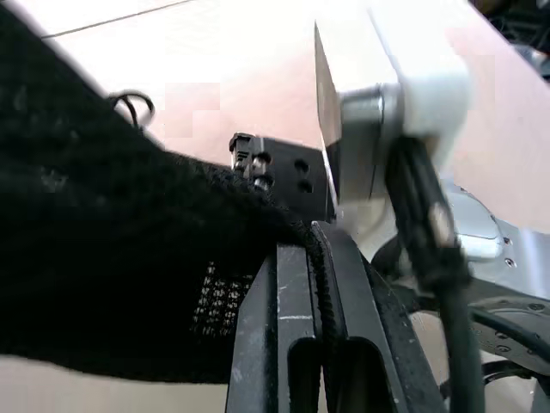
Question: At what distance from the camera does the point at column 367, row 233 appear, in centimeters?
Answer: 11.1 centimeters

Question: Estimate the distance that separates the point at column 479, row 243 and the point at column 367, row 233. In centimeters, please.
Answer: 5.9 centimeters

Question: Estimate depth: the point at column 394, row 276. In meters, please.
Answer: 0.128 meters

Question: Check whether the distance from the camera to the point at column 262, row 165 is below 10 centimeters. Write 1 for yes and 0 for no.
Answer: 0

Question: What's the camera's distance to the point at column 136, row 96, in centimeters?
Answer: 20.7 centimeters

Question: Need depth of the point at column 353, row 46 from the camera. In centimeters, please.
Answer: 8.0 centimeters

